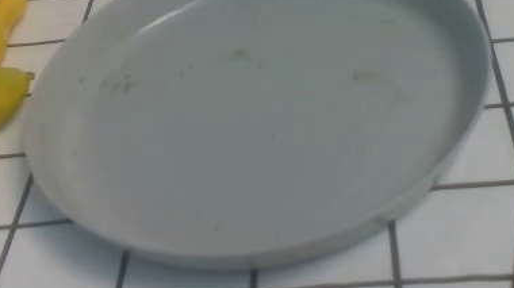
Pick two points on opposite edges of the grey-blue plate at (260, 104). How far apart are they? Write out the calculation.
Actual span ≈ 19.0 cm
Opposite edges: (23, 136), (487, 79)
Span in pixels = sqrt((487 - 23)^2 + (136 - 79)^2) = 467 px
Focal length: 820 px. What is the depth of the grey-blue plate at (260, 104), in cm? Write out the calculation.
Depth = focal length * actual span / span in pixels = 820 * 19.0 / 467 = 33.4 cm
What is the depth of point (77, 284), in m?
0.304
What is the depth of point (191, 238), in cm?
30.7
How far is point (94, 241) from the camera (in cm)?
31.8
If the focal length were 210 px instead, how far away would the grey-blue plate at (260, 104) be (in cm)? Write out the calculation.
Depth = focal length * actual span / span in pixels = 210 * 19.0 / 467 = 8.5 cm
